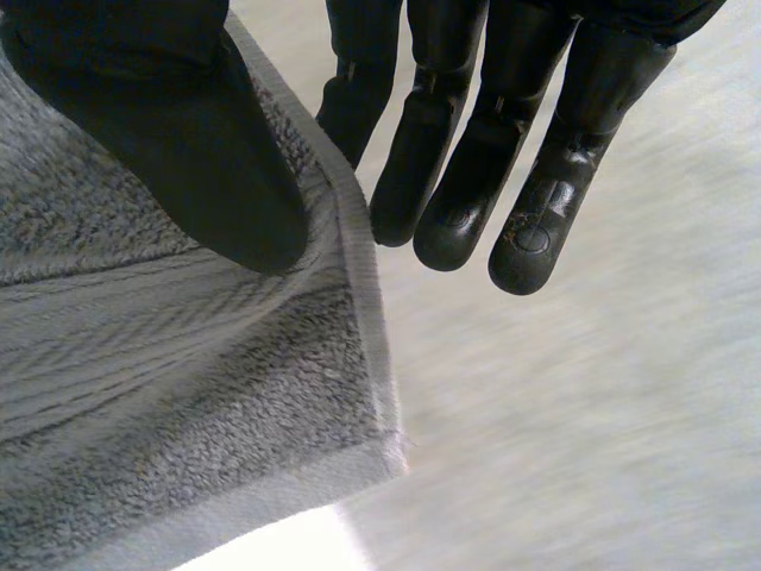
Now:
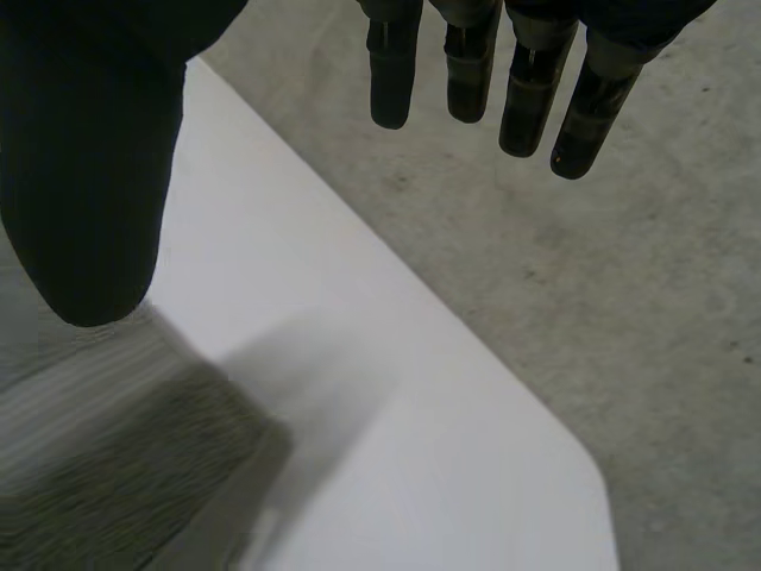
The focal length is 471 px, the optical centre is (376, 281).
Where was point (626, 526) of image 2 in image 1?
out of view
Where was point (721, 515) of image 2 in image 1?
out of view
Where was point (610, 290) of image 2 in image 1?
[492, 480]
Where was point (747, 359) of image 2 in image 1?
out of view
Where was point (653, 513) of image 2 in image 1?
out of view
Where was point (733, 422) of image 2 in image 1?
out of view
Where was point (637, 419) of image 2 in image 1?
out of view
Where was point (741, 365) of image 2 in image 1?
out of view
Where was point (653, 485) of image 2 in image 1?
out of view
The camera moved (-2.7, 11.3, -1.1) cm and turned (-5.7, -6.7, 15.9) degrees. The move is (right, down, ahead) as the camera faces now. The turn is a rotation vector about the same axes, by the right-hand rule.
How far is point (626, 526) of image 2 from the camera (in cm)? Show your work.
Match in image 1: out of view, so can't triangulate
Depth by eye ≈ 60.7 cm
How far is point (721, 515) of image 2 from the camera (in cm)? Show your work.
Match in image 1: out of view, so can't triangulate
Depth by eye ≈ 56.4 cm
